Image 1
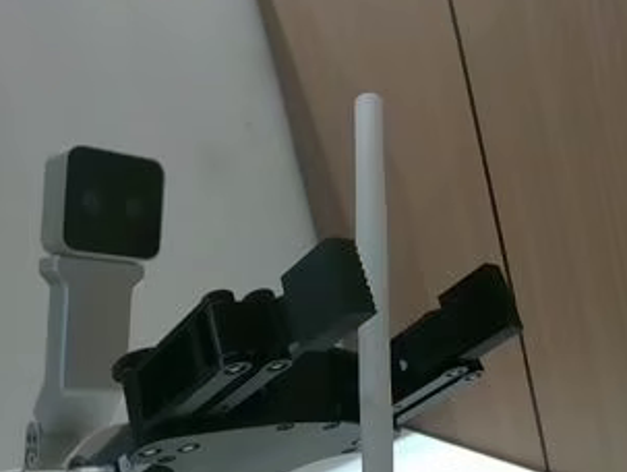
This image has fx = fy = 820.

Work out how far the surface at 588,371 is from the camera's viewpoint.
63.5 cm
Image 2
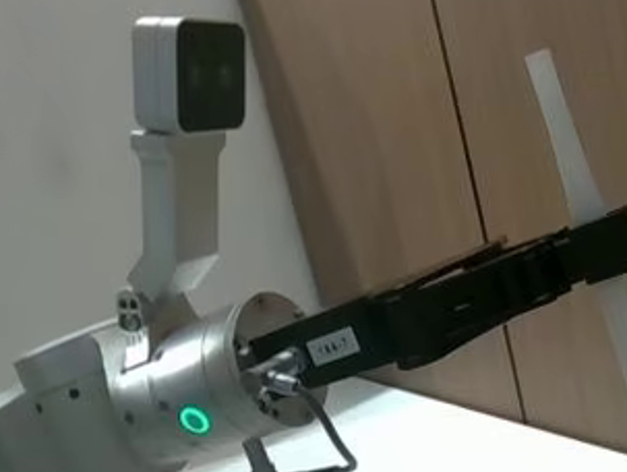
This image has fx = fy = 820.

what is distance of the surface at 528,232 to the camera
65.2 cm
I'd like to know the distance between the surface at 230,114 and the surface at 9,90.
58.6 cm
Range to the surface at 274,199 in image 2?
99.6 cm
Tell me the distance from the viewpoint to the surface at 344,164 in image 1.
90.4 cm
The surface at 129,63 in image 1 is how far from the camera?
89.9 cm
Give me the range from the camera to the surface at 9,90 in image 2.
84.4 cm
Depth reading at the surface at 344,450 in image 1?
24.1 cm
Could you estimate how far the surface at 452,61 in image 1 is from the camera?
69.5 cm
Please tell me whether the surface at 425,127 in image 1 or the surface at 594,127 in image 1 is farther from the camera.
the surface at 425,127 in image 1
